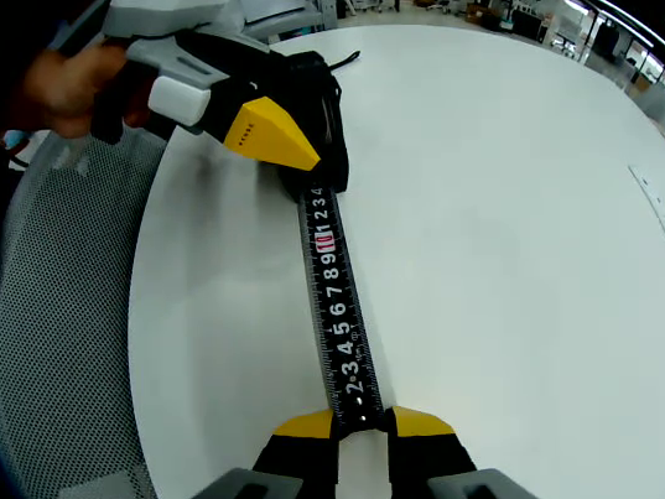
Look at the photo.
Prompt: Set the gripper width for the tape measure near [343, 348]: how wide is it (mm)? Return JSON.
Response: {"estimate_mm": 23}

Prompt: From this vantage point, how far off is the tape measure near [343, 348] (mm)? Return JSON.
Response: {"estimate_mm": 121}

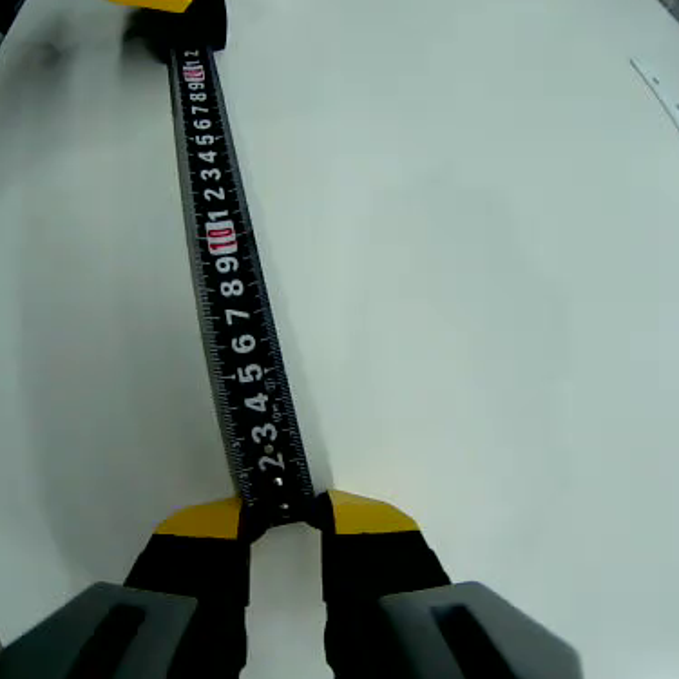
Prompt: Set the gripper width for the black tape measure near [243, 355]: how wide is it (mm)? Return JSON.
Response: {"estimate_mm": 23}

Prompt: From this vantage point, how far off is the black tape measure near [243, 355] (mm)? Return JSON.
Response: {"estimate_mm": 123}

